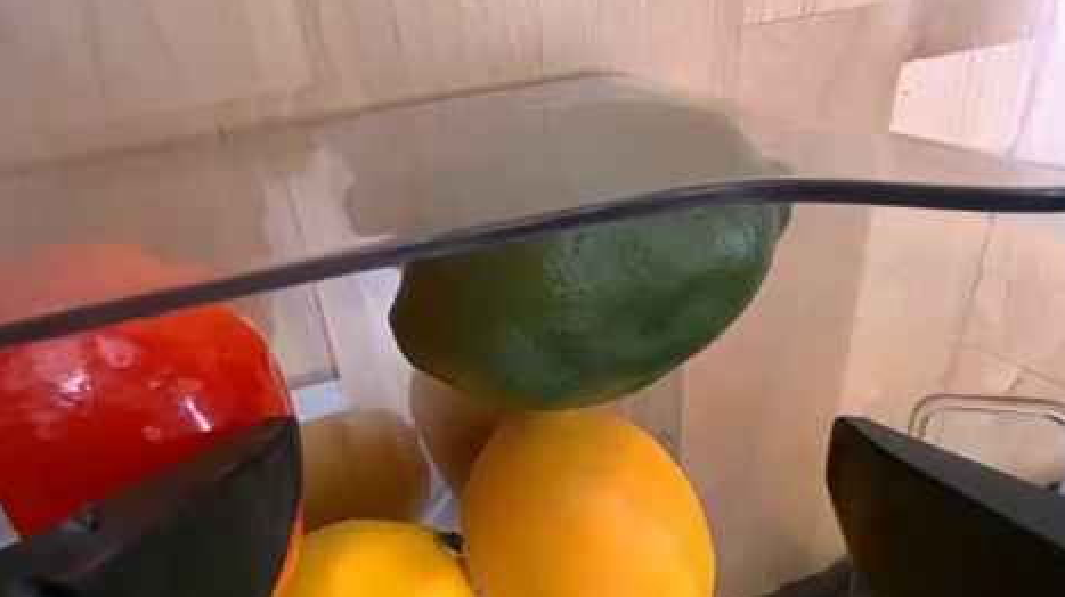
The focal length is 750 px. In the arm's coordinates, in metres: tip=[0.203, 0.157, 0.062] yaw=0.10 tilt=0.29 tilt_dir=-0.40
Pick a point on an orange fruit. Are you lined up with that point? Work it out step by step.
Orange fruit: at (587, 543)
Spot straight below the gripper: (536, 382)
Error right in the image ≈ 0.014 m
Error up in the image ≈ -0.045 m
Image right, in the arm's axes = (cos(yaw), sin(yaw)) = (cos(0.10), sin(0.10)) = (0.995, 0.100)
Image up, in the arm's axes = (-sin(yaw), cos(yaw)) = (-0.100, 0.995)
Move = error right * image right + error up * image up = 0.014 * (0.995, 0.100) + (-0.045) * (-0.100, 0.995) = (0.018, -0.043) m
New position = tip + move = (0.203, 0.157) + (0.018, -0.043) = (0.221, 0.114) m
Distance to move = sqrt(0.018^2 + (-0.043)^2) = 0.047 m
Lined up (within 0.02 m)? 0.047 >= 0.02, so no
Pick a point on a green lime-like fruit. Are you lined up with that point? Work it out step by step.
Green lime-like fruit: at (587, 292)
Spot straight below the gripper: (536, 382)
Error right in the image ≈ 0.007 m
Error up in the image ≈ 0.017 m
Image right, in the arm's axes = (cos(yaw), sin(yaw)) = (cos(0.10), sin(0.10)) = (0.995, 0.100)
Image up, in the arm's axes = (-sin(yaw), cos(yaw)) = (-0.100, 0.995)
Move = error right * image right + error up * image up = 0.007 * (0.995, 0.100) + 0.017 * (-0.100, 0.995) = (0.005, 0.018) m
New position = tip + move = (0.203, 0.157) + (0.005, 0.018) = (0.208, 0.175) m
Distance to move = sqrt(0.005^2 + 0.018^2) = 0.019 m
Lined up (within 0.02 m)? 0.019 < 0.02, so yes
